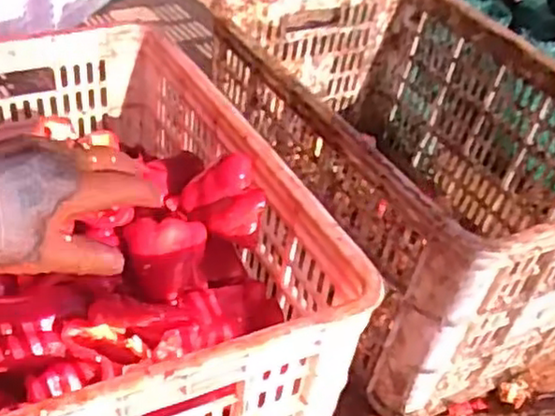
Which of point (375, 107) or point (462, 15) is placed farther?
point (375, 107)

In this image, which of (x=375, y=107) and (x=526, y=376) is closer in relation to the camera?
(x=526, y=376)

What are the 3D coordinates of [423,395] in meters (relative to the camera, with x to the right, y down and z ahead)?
(0.160, 0.209, 0.775)

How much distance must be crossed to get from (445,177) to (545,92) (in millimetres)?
224

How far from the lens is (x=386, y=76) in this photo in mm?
1122

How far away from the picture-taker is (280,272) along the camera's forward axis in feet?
2.287

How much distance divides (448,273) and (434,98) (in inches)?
19.47

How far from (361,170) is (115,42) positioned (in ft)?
1.107

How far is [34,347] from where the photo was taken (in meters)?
0.610

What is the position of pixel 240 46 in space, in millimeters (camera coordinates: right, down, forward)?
(-48, -202, 871)

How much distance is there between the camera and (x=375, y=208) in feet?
2.361

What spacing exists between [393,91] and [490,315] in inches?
19.92

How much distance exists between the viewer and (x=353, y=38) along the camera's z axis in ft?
3.497

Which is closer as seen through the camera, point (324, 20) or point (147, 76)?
point (147, 76)

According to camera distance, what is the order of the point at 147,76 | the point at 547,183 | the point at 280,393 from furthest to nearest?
the point at 547,183
the point at 147,76
the point at 280,393

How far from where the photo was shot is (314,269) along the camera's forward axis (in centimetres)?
63.1

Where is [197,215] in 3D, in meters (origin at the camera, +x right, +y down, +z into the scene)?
(-0.081, 0.008, 0.684)

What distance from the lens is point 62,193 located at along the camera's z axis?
1.322 feet

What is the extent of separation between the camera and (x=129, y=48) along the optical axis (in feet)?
2.750

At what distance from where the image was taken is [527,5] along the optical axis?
1537 mm

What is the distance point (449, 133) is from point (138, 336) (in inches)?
25.43

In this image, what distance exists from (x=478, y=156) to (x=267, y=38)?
1.146 feet

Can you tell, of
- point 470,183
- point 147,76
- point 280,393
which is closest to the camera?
point 280,393
